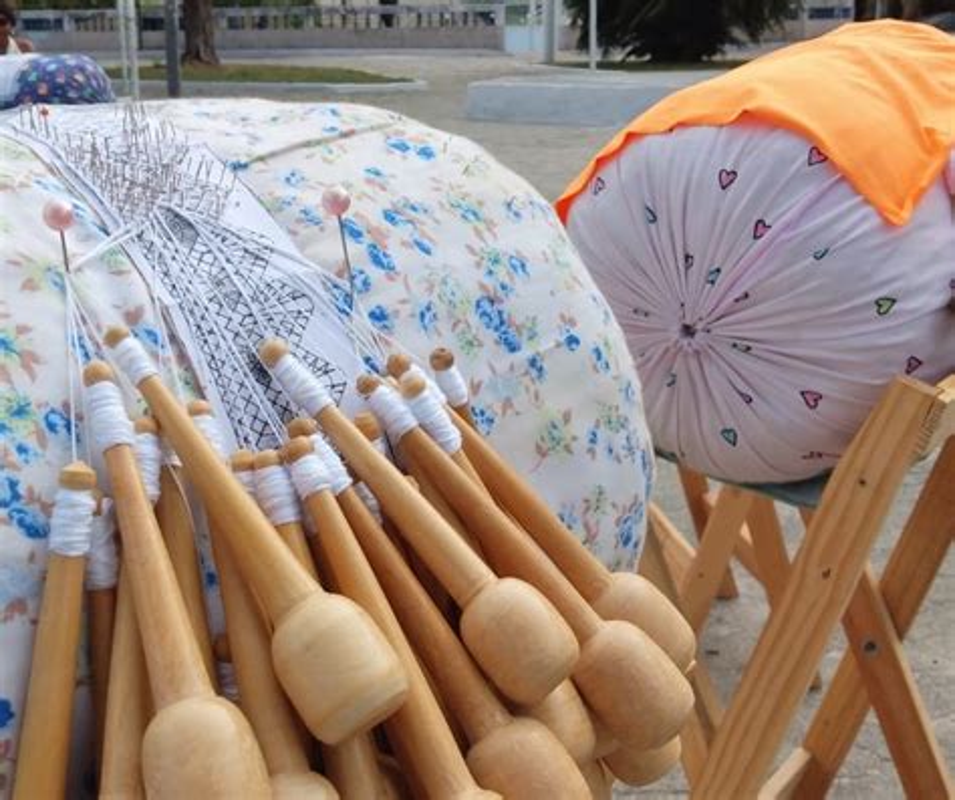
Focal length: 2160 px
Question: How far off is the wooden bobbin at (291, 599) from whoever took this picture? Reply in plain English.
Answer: The wooden bobbin at (291, 599) lies at roughly 66.3cm from the camera.

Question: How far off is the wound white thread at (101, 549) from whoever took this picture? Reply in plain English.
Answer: The wound white thread at (101, 549) lies at roughly 68.1cm from the camera.

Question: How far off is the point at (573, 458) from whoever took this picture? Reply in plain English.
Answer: The point at (573, 458) lies at roughly 82.8cm from the camera.

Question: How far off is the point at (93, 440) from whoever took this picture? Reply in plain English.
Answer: The point at (93, 440) lies at roughly 69.2cm from the camera.

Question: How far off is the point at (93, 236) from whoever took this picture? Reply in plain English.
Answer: The point at (93, 236) lies at roughly 73.3cm from the camera.

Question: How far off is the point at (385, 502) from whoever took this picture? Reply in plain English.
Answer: The point at (385, 502) lies at roughly 71.6cm from the camera.

